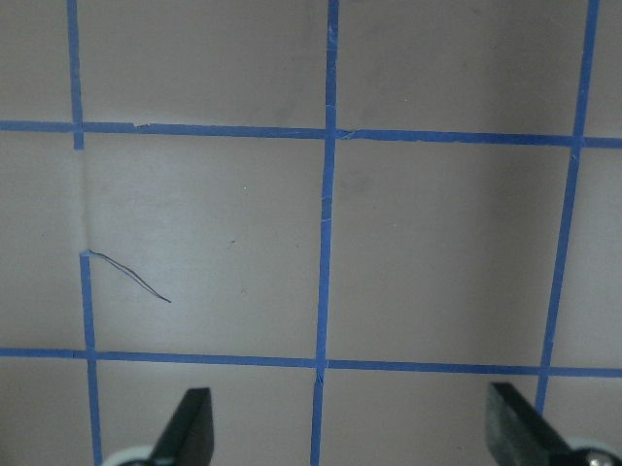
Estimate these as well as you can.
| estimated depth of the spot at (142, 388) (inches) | 19 |
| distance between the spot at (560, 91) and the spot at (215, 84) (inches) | 13 |
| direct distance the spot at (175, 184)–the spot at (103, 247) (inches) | 4 |
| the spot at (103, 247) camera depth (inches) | 18 |
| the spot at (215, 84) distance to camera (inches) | 17 |
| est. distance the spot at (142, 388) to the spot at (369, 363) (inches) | 10 |
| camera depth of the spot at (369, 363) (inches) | 19 |
